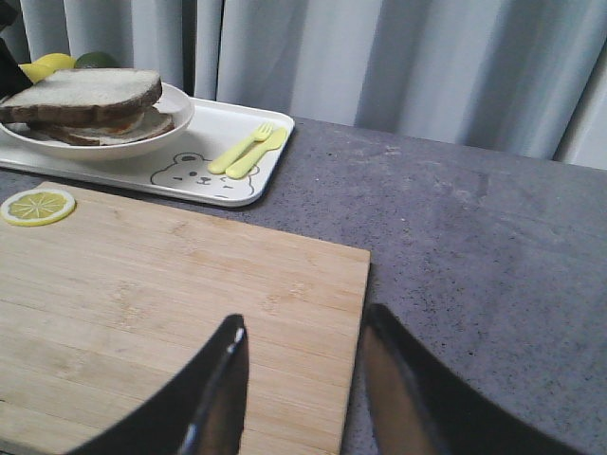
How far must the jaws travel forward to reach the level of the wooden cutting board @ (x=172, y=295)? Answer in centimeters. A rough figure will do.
21 cm
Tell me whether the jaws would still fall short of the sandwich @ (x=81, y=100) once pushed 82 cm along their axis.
no
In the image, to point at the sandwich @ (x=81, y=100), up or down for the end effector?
up
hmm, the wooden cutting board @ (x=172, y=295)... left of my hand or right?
left
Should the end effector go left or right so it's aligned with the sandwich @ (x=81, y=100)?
left
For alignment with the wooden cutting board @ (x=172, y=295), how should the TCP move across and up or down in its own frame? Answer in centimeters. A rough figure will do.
left: 10 cm and down: 11 cm
